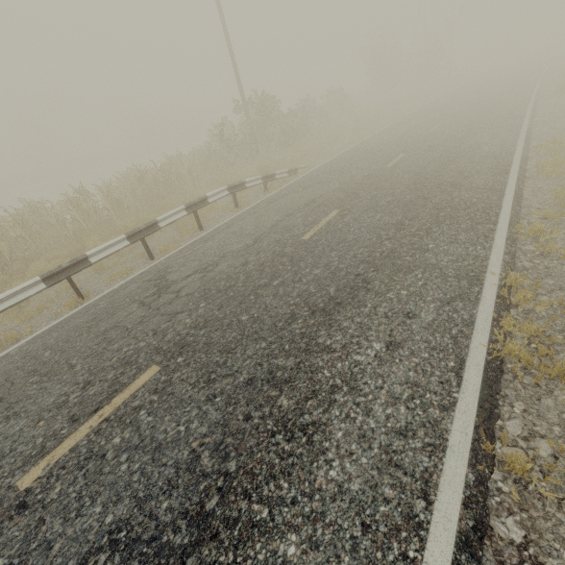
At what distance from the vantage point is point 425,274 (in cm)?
493

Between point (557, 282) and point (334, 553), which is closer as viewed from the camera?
point (334, 553)

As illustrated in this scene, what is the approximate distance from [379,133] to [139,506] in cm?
1986

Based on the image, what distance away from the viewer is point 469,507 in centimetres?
233

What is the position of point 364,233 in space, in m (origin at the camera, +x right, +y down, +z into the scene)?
(1.75, -1.03, 6.56)

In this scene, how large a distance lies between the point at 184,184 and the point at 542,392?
16.3 m

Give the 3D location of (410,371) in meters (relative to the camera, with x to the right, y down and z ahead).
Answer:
(1.44, 1.00, 3.42)

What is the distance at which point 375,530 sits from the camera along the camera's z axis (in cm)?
228

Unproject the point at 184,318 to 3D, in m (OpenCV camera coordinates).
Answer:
(-1.65, 0.61, 5.19)

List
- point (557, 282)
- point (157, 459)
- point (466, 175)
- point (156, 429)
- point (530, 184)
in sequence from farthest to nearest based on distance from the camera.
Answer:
point (466, 175) > point (530, 184) > point (557, 282) > point (156, 429) > point (157, 459)

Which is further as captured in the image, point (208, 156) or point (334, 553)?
point (208, 156)

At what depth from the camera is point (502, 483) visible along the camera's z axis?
2.48 meters

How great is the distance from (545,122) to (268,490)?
16.8 m

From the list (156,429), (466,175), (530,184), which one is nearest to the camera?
(156,429)

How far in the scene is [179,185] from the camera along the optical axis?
15.7 metres

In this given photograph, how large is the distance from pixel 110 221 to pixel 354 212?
10.5m

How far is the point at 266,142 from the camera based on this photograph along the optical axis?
2001 centimetres

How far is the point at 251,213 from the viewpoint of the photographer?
976 cm

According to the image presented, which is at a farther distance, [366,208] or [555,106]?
[555,106]

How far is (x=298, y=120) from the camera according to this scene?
21873 millimetres

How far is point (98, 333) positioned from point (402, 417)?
5.07 metres

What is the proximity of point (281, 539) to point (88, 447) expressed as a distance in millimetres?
2364
